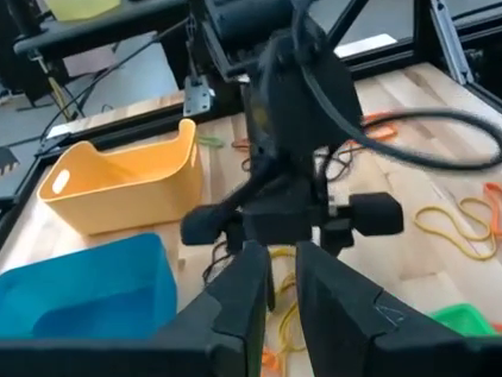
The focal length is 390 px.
(1) Panning which way, right or left, would carry the blue basket at [95, 293] out of view before it ever reaches the centre?
Solution: right
(2) Sorting the image centre and the yellow basket at [127, 188] by x ascending, which comes first, the object or the centre?
Solution: the object
